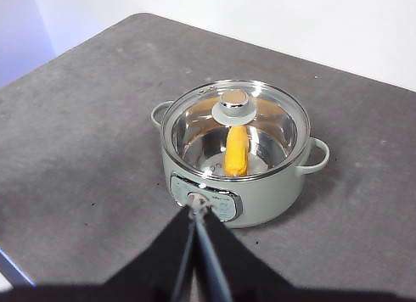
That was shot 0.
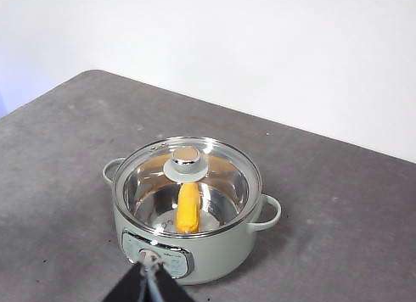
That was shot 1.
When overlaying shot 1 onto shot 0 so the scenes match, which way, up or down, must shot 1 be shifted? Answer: Up
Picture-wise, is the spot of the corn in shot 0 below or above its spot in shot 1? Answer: Above
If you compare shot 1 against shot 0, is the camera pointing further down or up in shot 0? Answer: Down
